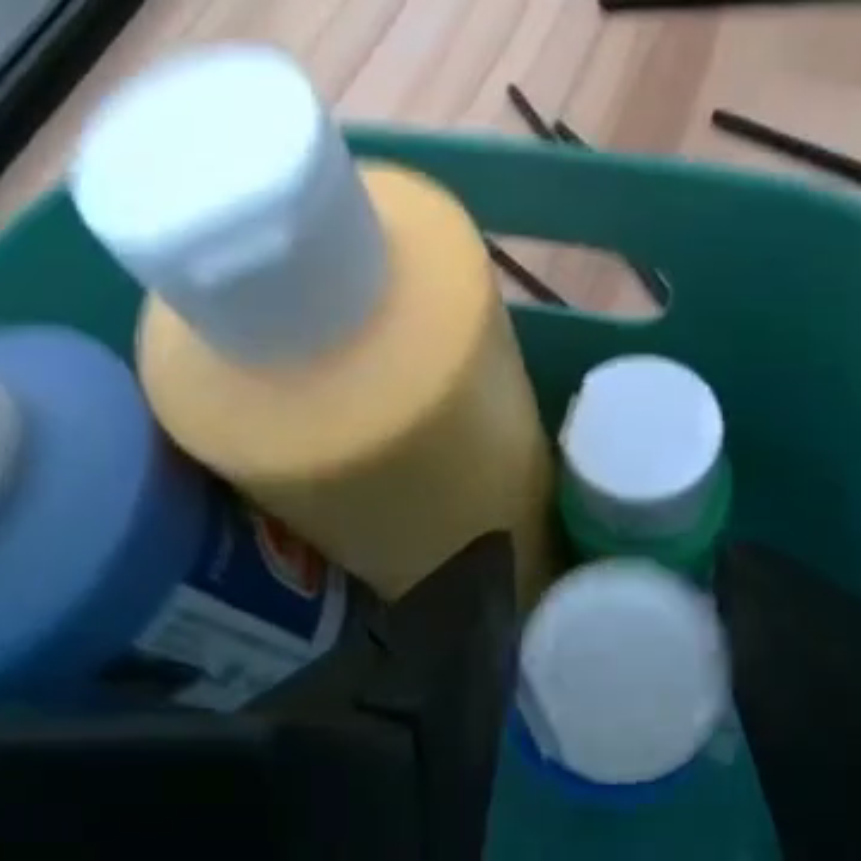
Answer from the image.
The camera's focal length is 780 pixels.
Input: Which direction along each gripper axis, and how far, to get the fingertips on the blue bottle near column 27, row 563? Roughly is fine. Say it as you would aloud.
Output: Left by seven centimetres; up by one centimetre; back by two centimetres.
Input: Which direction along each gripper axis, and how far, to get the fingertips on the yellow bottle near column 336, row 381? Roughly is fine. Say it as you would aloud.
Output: Left by four centimetres; up by three centimetres; back by one centimetre.
